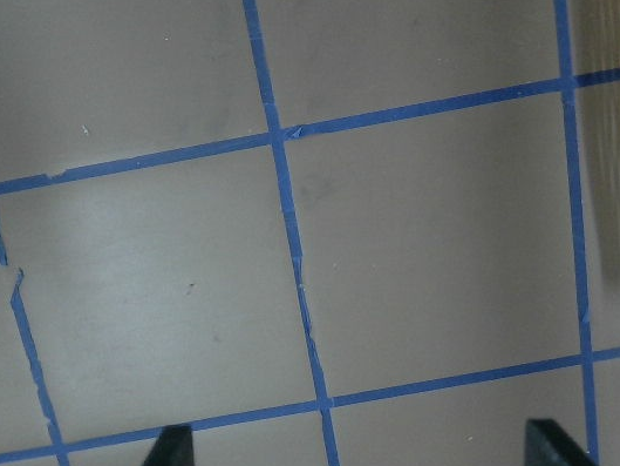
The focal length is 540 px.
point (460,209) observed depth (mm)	454
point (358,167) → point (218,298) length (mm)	163
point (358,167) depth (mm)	446
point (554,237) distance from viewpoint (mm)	460
